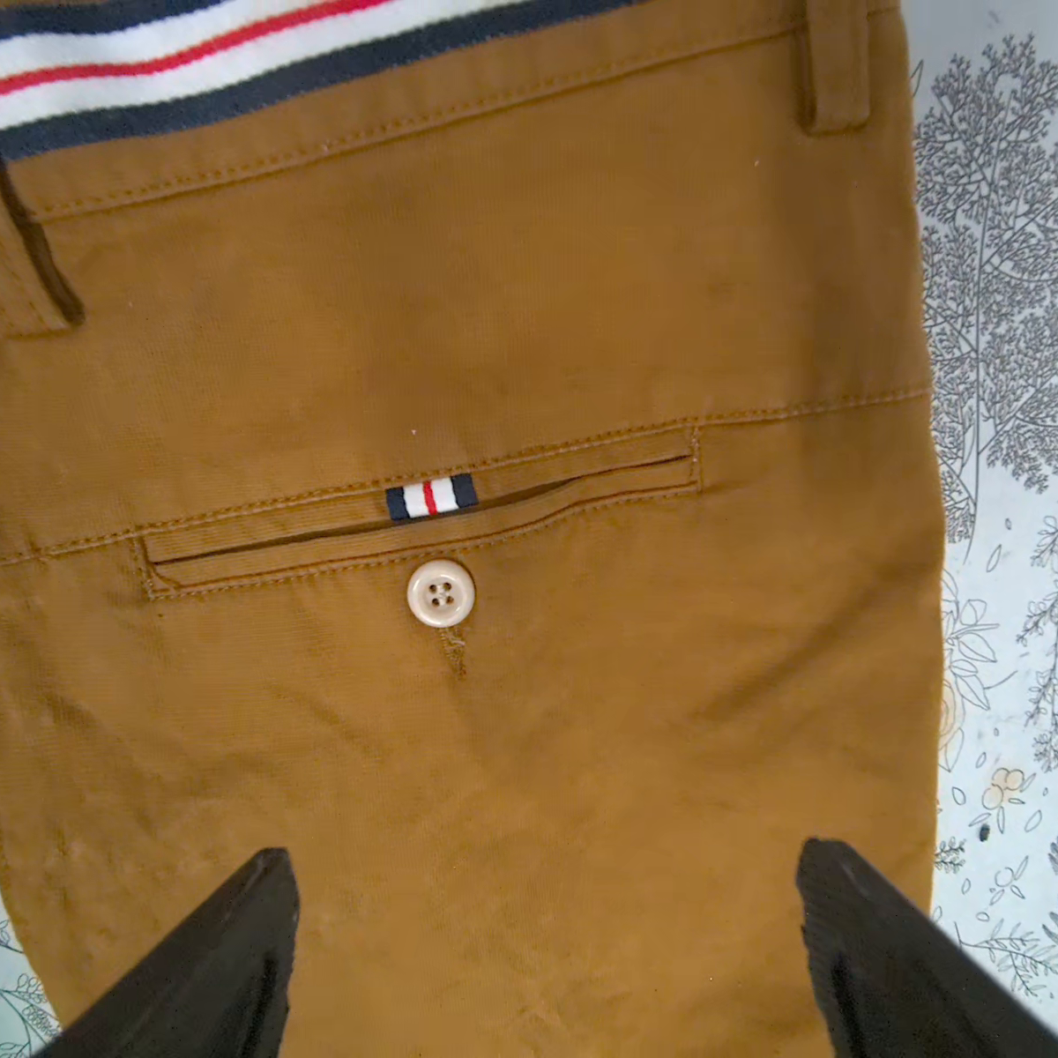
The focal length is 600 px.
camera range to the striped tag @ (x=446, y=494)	15 cm
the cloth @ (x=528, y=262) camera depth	14 cm
